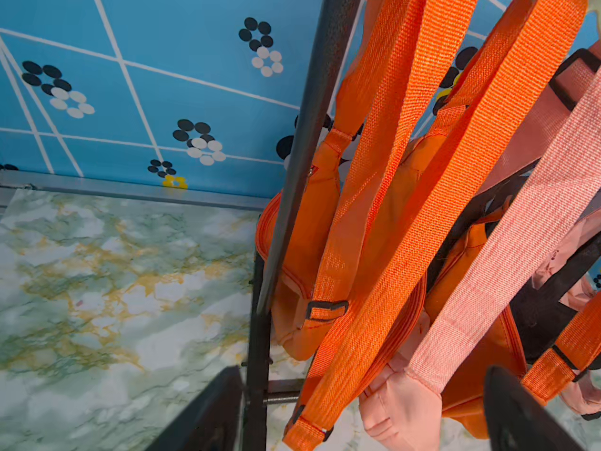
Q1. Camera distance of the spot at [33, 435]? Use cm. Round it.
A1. The distance between the lens and the spot at [33, 435] is 38 cm.

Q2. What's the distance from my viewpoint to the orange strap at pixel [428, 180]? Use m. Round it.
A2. Relative to the camera, the orange strap at pixel [428, 180] sits at a depth of 0.17 m.

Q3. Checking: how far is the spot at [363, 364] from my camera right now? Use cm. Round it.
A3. From the lens, the spot at [363, 364] is about 22 cm away.

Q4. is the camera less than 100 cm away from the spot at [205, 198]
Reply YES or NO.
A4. YES

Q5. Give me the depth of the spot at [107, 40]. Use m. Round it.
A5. The spot at [107, 40] has a depth from the camera of 0.38 m.

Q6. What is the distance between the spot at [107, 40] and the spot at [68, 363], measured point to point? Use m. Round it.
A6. The direct distance between the spot at [107, 40] and the spot at [68, 363] works out to 0.33 m.

